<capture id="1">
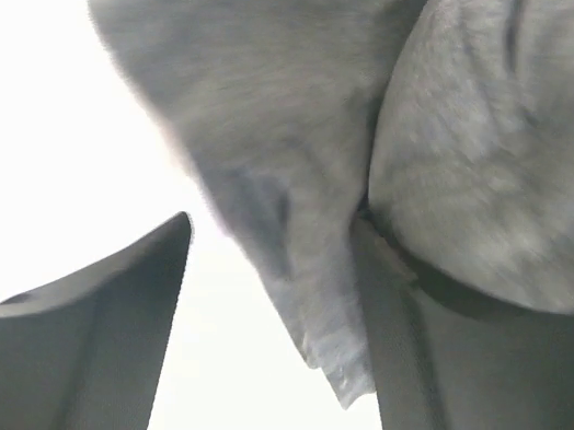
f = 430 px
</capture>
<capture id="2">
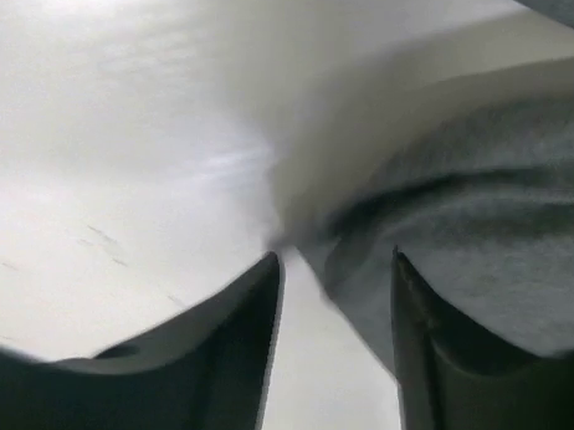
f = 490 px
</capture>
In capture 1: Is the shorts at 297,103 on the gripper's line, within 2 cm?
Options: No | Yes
No
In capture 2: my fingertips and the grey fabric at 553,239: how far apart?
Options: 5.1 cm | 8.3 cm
8.3 cm
